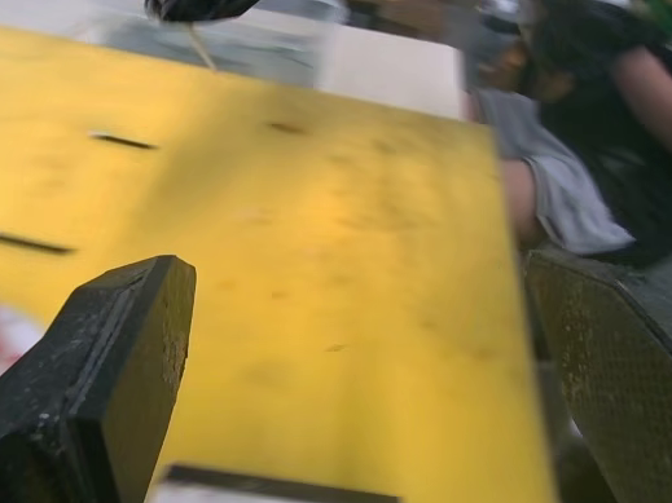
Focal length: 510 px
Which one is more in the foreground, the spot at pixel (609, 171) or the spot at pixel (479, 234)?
spot at pixel (479, 234)
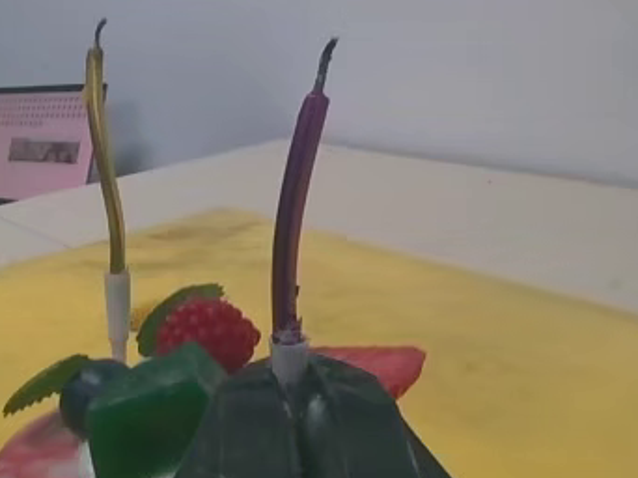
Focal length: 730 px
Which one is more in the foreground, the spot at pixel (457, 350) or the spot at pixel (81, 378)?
spot at pixel (81, 378)
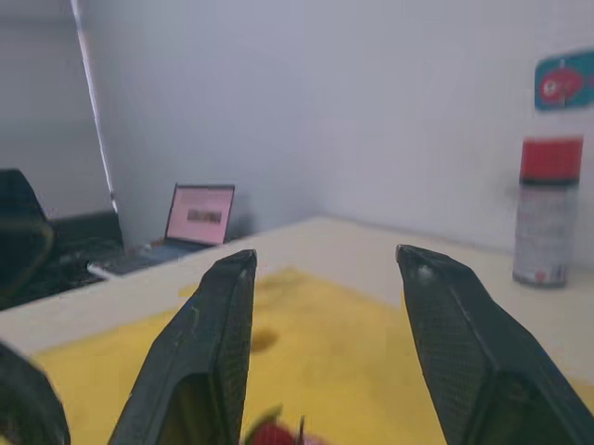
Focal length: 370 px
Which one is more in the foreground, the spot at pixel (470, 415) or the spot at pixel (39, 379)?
spot at pixel (470, 415)
